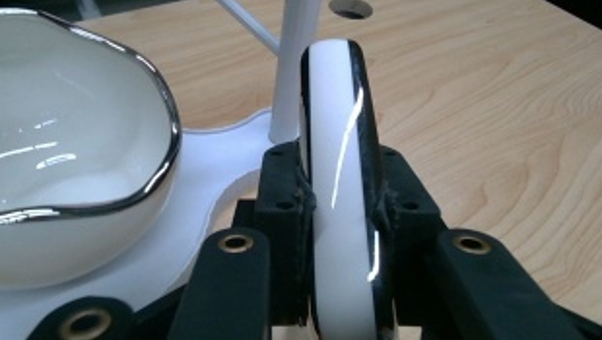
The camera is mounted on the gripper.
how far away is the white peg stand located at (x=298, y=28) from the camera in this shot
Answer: roughly 0.220 meters
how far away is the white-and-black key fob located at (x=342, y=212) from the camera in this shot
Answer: roughly 0.086 meters
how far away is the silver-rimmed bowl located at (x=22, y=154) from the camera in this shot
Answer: roughly 0.229 meters
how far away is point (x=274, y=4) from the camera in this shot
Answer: roughly 0.450 meters
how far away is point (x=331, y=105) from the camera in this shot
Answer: roughly 0.100 meters
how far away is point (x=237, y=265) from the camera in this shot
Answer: roughly 0.067 meters
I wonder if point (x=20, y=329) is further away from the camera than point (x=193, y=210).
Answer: no
